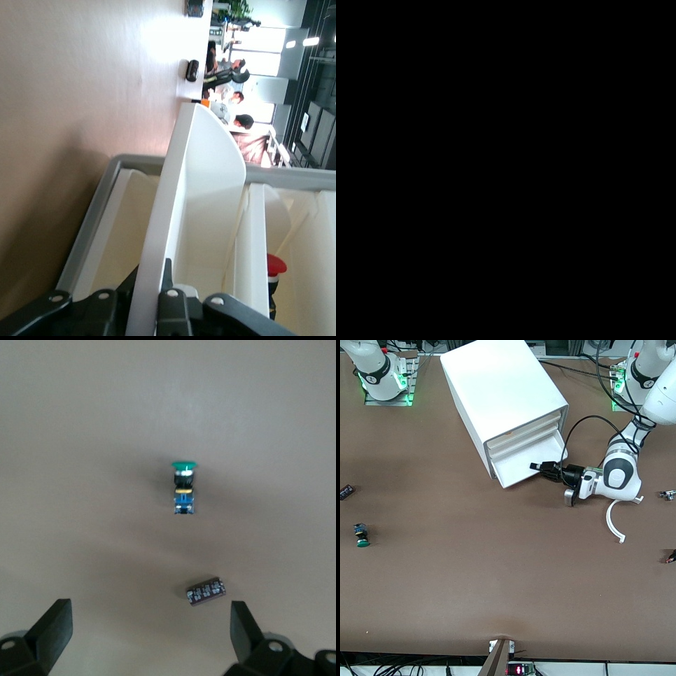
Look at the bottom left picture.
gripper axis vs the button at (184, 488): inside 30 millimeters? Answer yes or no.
no
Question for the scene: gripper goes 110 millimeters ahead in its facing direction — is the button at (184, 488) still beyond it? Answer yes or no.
yes
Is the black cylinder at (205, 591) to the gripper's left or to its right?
right
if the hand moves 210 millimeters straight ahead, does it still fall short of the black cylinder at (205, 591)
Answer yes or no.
yes
